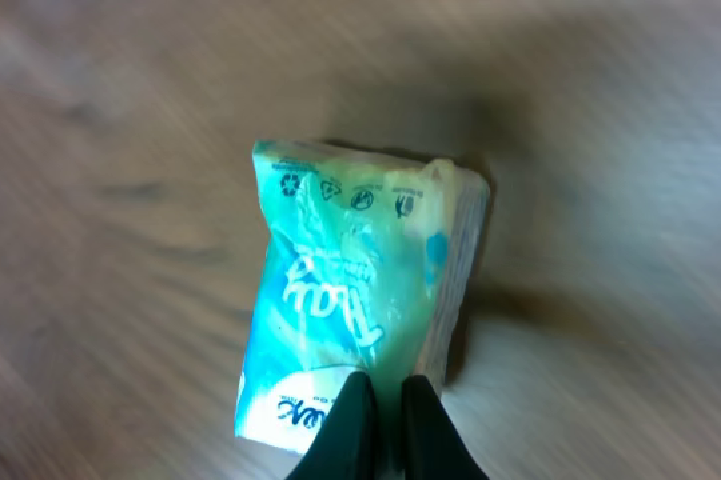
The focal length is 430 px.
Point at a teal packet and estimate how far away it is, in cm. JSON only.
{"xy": [373, 214], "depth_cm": 8.7}
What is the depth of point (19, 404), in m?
0.19
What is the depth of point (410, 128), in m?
0.12
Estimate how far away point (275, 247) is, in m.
0.10
